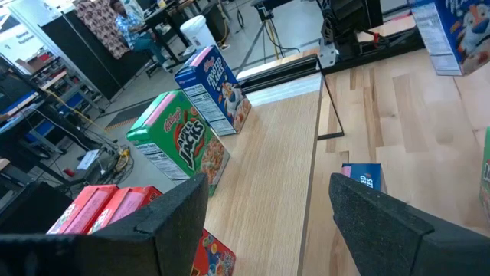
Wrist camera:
Would the green cereal box near column 171, row 135 turn out too wide for fingers spreading to 2 inches? Reply YES or NO.
Answer: YES
Which way, up or down in the image, would the red cereal box near column 132, row 198 have to slide to end up at the green cereal box near column 171, row 135?
Answer: up
If the red cereal box near column 132, row 198 had to go to where the blue box near column 204, row 77 is, what would the move be in the camera's left/right, up/down and forward/back directions? (Unit: inches) Count left and down and forward as positive.
Answer: [-1.1, -5.0, 6.2]
Taking the green cereal box near column 171, row 135 as the reference, is the red cereal box near column 132, row 198 closer or farther from the camera's point of view?
Answer: closer
